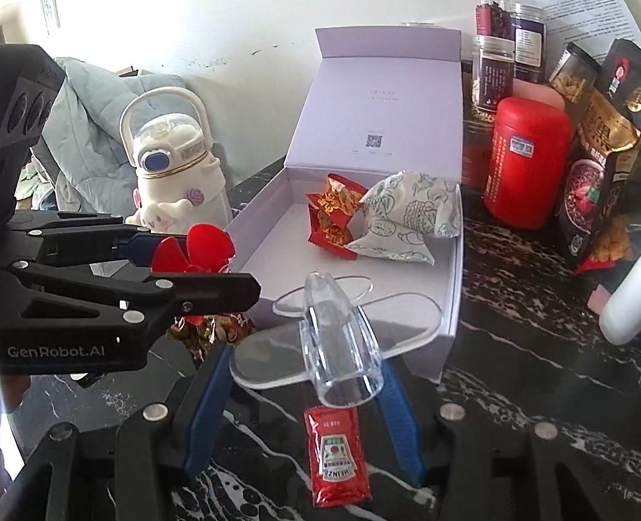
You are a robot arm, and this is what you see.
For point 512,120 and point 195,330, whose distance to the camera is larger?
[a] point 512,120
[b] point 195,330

a

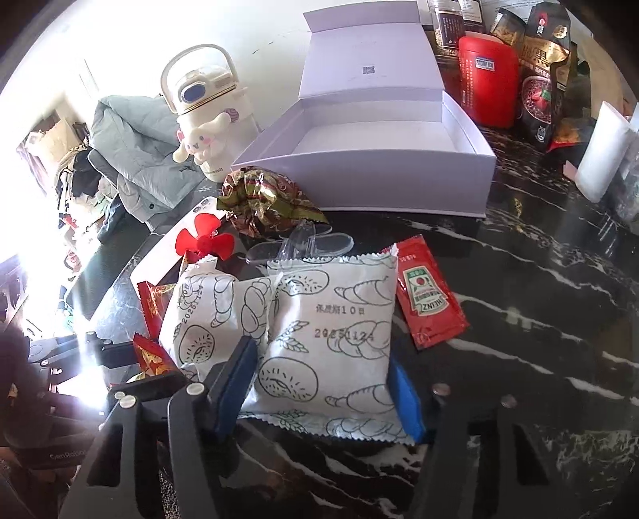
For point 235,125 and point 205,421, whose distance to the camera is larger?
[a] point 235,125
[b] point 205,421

a

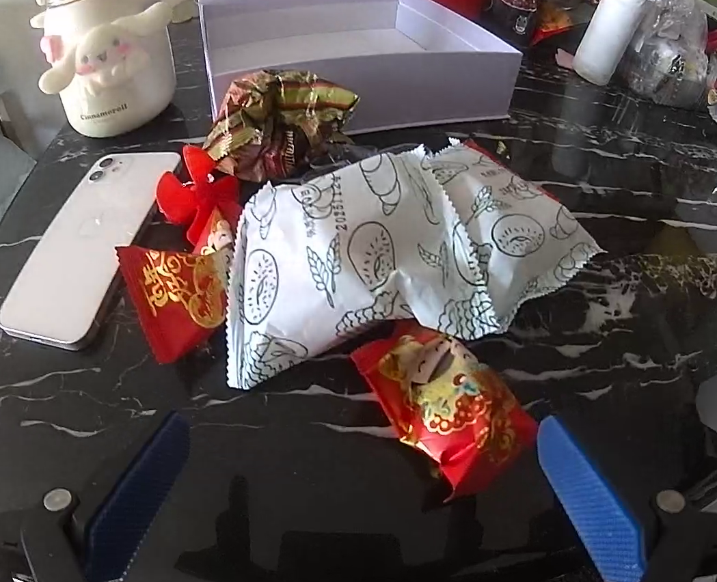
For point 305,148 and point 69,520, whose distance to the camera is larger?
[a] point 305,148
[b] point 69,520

a

